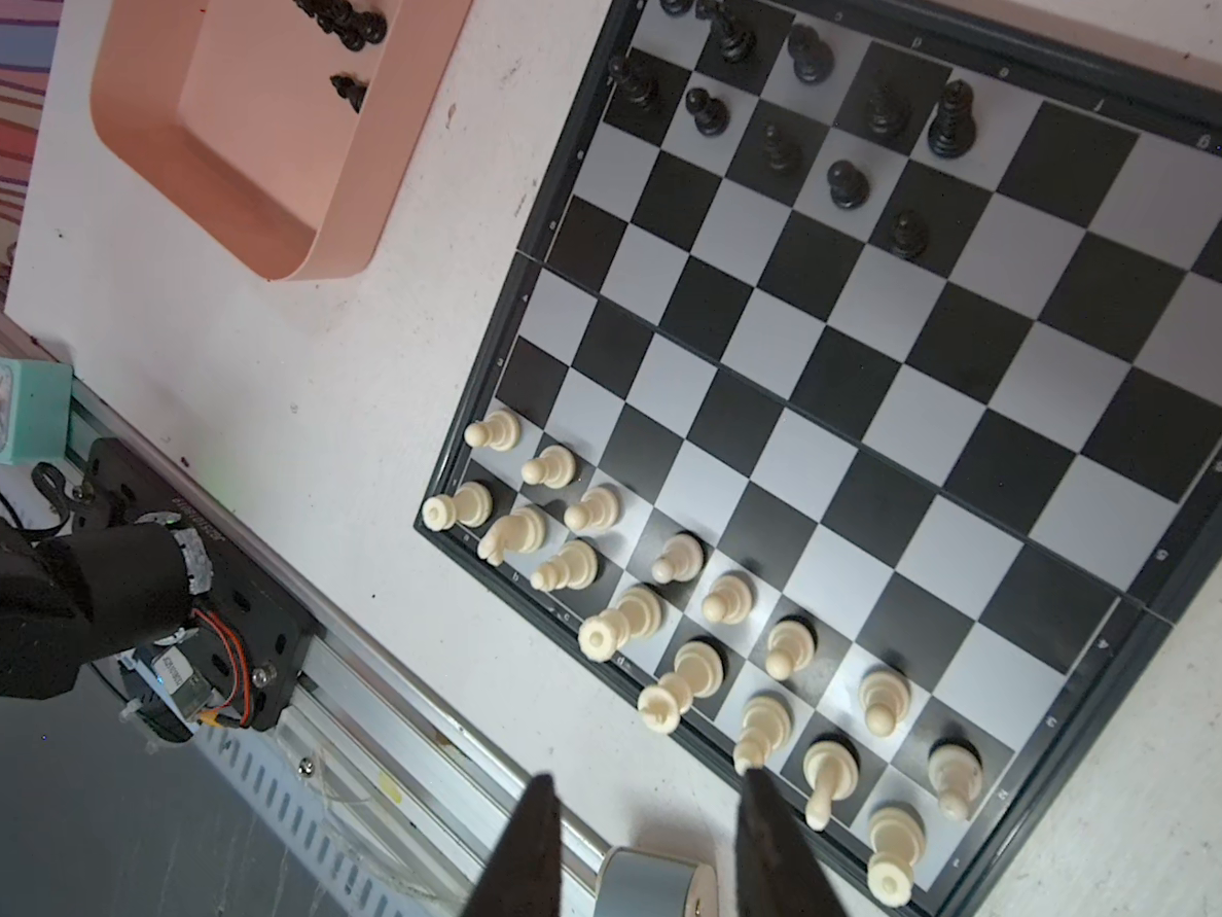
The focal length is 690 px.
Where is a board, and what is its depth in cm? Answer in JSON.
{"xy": [974, 436], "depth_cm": 21.4}
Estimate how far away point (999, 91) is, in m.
0.209
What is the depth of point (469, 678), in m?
0.326
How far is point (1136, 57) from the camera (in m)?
0.211
